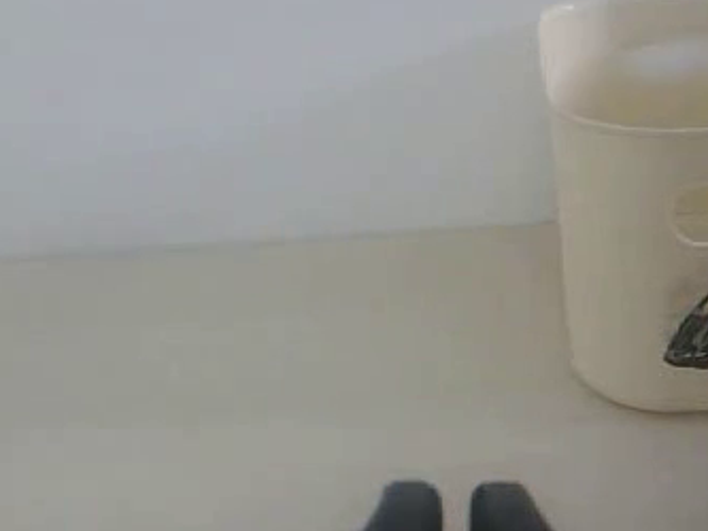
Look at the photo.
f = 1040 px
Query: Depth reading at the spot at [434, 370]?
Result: About 532 mm.
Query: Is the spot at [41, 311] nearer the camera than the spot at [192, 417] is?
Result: No.
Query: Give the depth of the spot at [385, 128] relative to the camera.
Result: About 670 mm.
